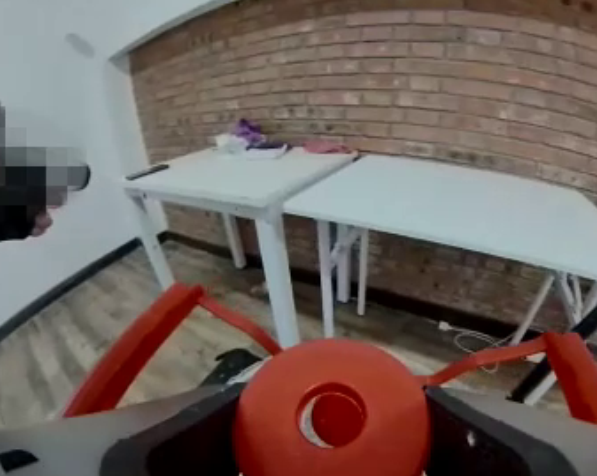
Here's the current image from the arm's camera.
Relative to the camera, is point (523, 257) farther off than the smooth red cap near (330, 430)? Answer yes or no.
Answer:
yes
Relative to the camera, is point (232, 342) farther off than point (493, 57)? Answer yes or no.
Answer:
yes
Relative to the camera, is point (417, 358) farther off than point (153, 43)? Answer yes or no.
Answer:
no
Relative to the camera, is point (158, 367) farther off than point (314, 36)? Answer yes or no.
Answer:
yes
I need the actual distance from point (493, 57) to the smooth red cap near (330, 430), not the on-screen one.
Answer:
Looks like 1.036 m.
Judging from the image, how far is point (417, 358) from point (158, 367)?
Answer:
Just about 1.145 m.
